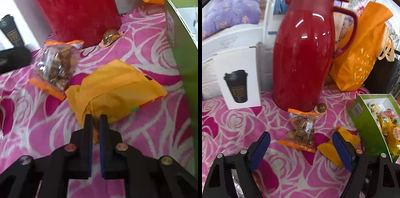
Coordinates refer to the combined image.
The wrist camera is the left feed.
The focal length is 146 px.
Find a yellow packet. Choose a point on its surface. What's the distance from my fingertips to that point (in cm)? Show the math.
Where the fingertips would meet: at (96, 122), depth ≈ 12.9 cm
Yellow packet: at (113, 89), depth ≈ 12.3 cm
Ahead = object depth − fingertip depth = 12.3 − 12.9 = -0.6 cm
Right of the fingertips ≈ 1.4 cm
Down from the fingertips ≈ -3.0 cm
Straight-line distance = √(ahead² + right² + down²) = √((-0.6)² + 1.4² + (-3.0)²) = 3.4 cm
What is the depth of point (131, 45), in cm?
19.5
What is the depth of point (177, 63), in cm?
14.8
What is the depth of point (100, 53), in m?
0.206
